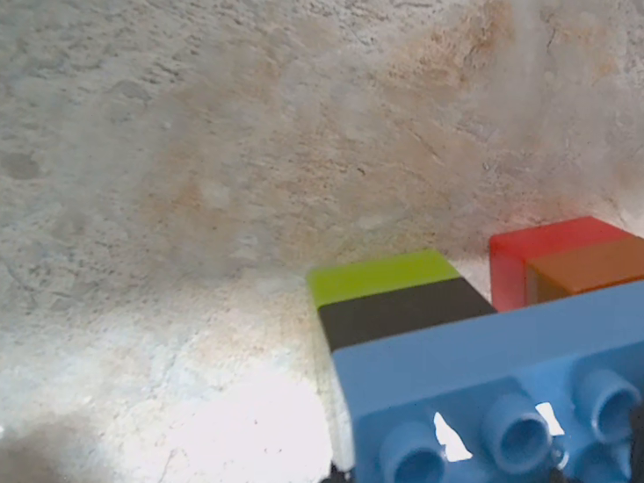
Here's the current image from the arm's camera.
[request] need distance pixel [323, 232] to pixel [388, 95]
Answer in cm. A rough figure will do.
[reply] Somewhere around 3 centimetres.
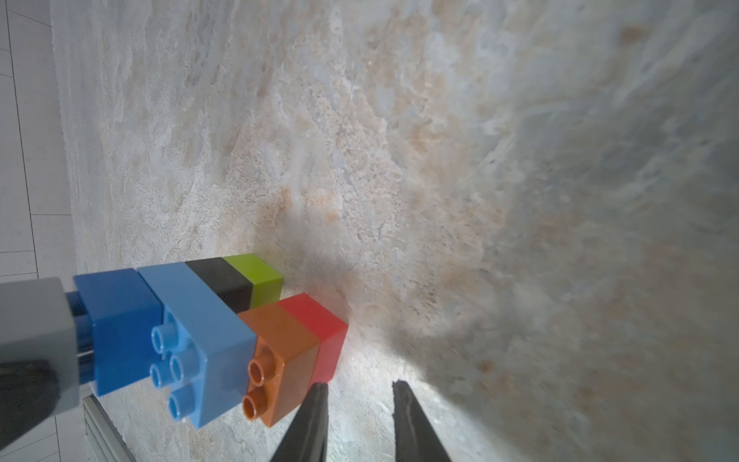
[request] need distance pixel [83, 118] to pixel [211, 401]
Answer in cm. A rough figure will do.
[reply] Somewhere around 50 centimetres.
